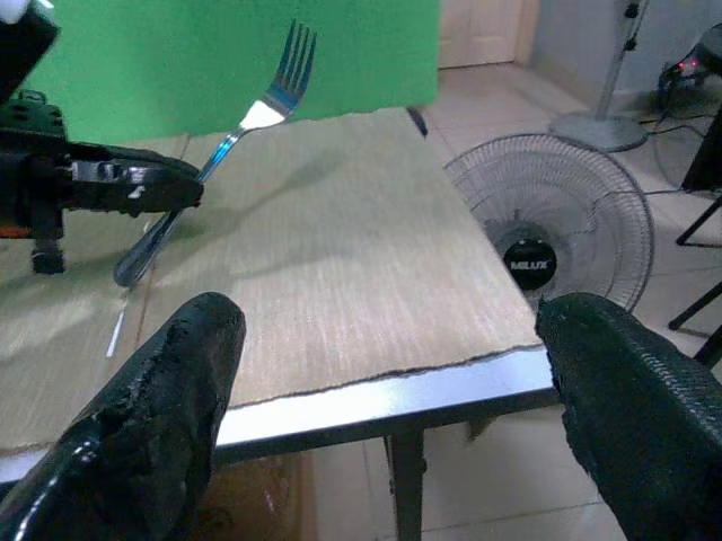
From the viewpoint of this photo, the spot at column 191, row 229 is 12.6 inches away.
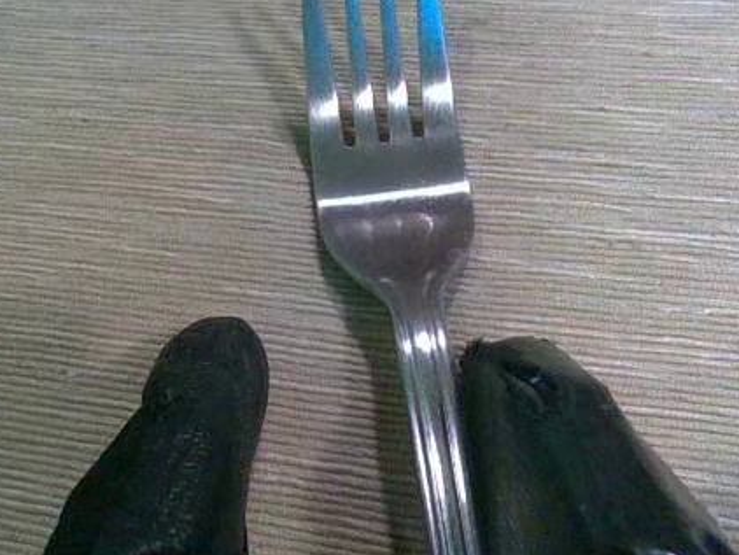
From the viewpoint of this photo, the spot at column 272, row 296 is 4.6 inches away.
